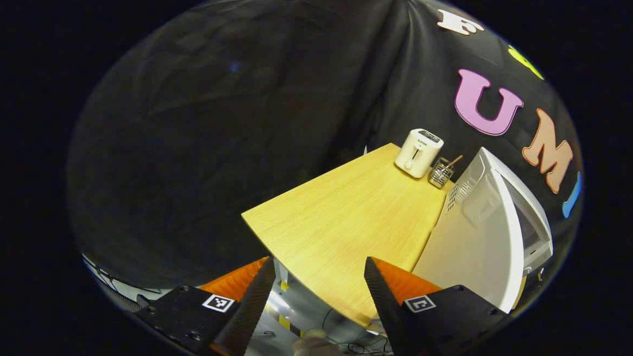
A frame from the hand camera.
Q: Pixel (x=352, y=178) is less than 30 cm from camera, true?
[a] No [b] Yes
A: a
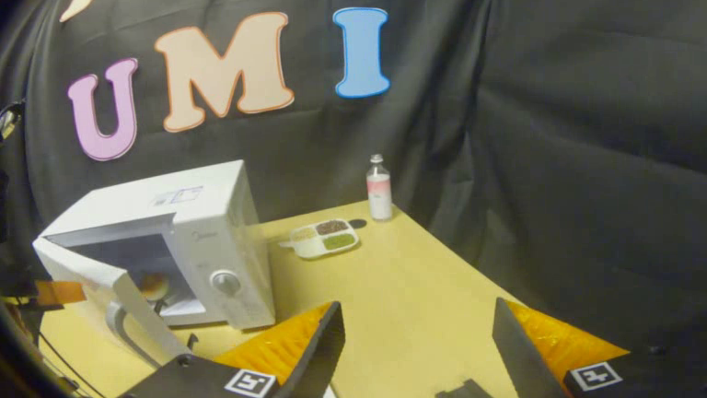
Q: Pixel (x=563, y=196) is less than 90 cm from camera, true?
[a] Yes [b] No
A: a
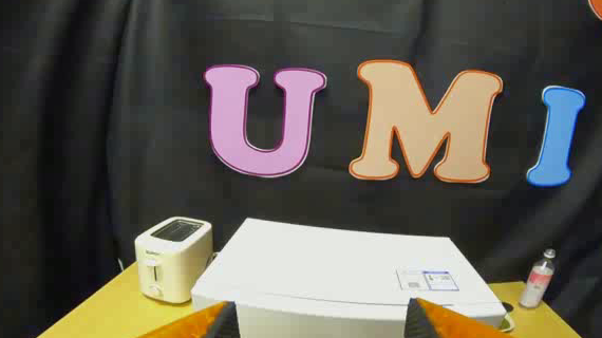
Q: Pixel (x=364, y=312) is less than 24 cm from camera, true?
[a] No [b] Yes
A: a
